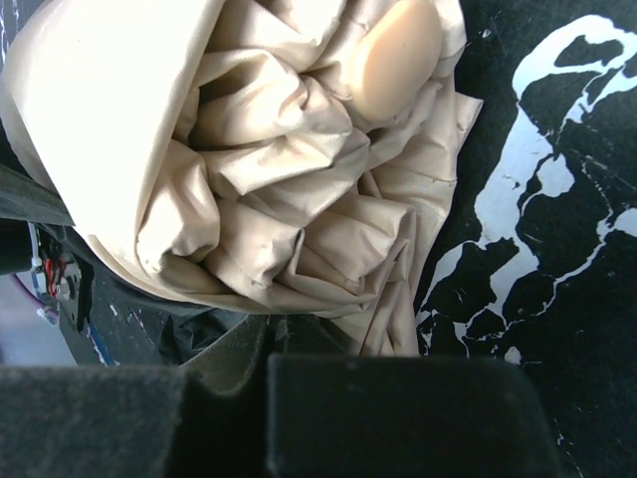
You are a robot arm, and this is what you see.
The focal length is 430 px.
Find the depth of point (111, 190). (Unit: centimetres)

8.3

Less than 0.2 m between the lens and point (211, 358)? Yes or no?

yes

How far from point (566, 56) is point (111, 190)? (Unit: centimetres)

9.5

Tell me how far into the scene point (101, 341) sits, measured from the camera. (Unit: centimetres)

32.1

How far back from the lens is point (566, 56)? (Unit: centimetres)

8.9

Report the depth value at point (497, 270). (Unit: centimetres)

10.5

